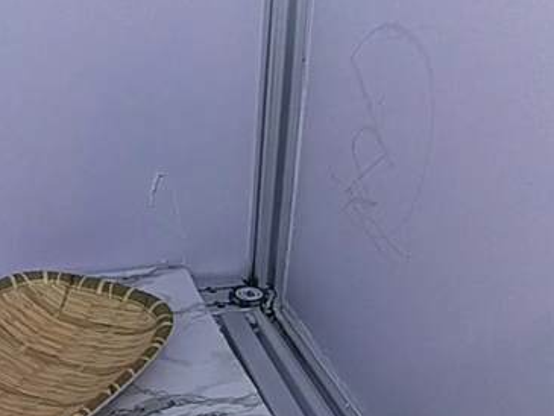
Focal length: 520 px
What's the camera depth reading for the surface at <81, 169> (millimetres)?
From where the picture was taken, the surface at <81, 169> is about 449 mm away.

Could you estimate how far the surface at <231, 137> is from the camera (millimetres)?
In camera coordinates, the surface at <231, 137> has a depth of 492 mm.

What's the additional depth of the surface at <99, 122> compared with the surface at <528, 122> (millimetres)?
The depth offset of the surface at <99, 122> relative to the surface at <528, 122> is 213 mm.

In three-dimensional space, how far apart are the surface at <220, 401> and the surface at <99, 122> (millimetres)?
The direct distance between the surface at <220, 401> and the surface at <99, 122> works out to 263 mm.

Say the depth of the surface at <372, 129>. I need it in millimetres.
Seen from the camera, the surface at <372, 129> lies at a depth of 362 mm.

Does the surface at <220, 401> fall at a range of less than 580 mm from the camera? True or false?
true

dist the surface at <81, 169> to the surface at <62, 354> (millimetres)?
The distance from the surface at <81, 169> to the surface at <62, 354> is 176 mm.

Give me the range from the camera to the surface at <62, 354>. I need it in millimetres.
The surface at <62, 354> has a depth from the camera of 345 mm.

